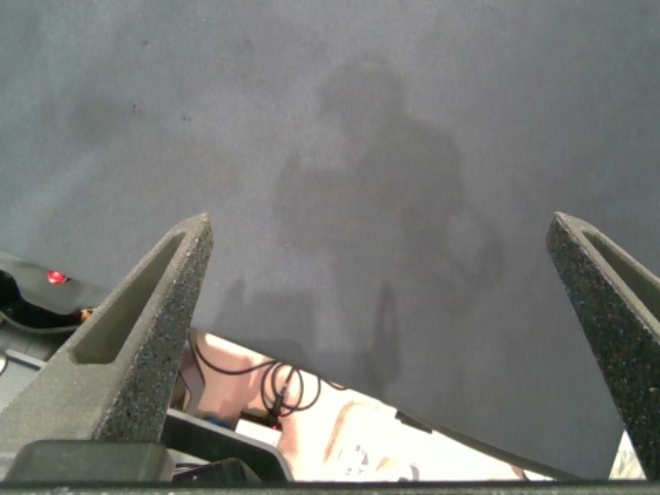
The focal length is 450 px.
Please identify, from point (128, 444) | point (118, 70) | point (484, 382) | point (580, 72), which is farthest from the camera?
point (580, 72)

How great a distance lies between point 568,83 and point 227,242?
0.931 ft

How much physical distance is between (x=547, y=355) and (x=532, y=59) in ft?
0.73

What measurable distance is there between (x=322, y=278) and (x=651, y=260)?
0.844ft

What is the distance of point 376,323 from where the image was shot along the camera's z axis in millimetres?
311

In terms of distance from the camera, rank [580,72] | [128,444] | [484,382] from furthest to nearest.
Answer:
1. [580,72]
2. [484,382]
3. [128,444]

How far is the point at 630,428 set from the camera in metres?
0.09

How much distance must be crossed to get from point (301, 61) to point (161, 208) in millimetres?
140

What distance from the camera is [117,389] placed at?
7.2 cm

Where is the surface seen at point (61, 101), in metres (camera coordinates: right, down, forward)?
(-0.174, -0.095, 0.291)

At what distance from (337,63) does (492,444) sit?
295 millimetres

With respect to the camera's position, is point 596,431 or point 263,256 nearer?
point 263,256

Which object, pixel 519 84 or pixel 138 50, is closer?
pixel 138 50

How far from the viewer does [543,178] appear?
332 mm

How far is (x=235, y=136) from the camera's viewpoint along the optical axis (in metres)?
0.30

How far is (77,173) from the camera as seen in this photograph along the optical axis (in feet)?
0.95

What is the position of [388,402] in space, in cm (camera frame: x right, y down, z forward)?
(4.1, 10.8, 31.0)

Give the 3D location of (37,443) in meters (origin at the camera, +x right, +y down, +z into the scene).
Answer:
(-0.040, 0.027, 0.062)

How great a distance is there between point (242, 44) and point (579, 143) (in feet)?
0.85

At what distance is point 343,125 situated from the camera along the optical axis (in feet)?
1.03

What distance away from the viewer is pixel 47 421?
0.218 feet

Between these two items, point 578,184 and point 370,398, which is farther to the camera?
point 578,184

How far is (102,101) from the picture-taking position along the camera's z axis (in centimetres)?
29.4
